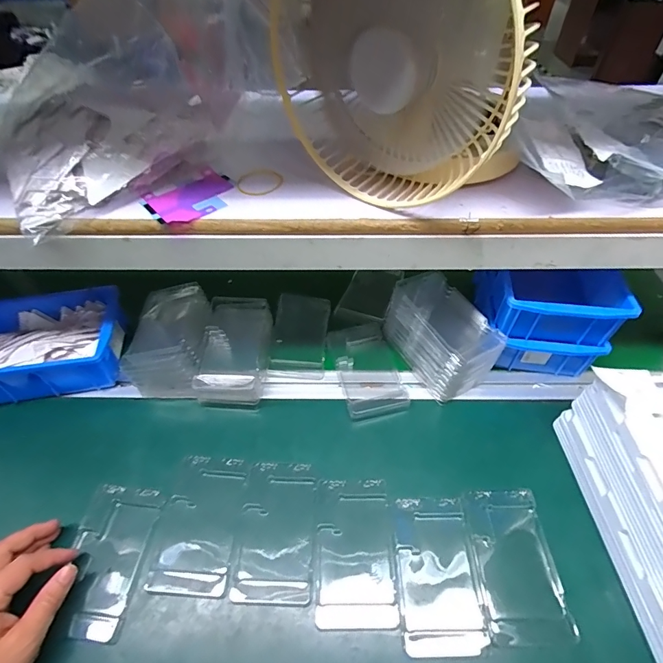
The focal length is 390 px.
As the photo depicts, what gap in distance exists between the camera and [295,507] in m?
0.398

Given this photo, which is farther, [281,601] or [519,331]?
[519,331]

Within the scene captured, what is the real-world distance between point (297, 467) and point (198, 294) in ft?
0.809

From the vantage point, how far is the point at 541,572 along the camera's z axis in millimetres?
361

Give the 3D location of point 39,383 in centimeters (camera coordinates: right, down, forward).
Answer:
(-33.5, 5.9, 45.2)

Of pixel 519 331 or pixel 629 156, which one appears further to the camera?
pixel 519 331

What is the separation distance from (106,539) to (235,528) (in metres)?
0.123

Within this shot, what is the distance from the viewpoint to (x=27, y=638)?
0.999ft

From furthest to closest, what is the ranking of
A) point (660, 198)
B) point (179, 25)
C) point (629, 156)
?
point (179, 25) > point (660, 198) > point (629, 156)

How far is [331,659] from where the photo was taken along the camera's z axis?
328mm

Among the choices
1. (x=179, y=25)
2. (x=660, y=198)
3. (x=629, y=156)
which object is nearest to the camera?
(x=629, y=156)

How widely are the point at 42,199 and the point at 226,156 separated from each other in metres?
0.166

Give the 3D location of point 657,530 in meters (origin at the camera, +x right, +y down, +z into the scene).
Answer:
(0.272, 0.166, 0.328)

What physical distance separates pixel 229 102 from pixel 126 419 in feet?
1.189

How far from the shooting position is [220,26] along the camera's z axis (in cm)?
36.0

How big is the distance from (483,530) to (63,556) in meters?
0.387

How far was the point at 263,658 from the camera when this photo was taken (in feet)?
1.084

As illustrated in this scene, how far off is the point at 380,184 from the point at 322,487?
30.6 centimetres

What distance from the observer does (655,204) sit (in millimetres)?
344

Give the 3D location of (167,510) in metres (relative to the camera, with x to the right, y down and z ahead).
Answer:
(-0.165, 0.181, 0.396)

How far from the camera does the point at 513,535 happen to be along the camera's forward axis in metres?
0.380

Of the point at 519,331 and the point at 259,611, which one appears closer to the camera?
the point at 259,611

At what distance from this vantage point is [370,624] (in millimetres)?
342
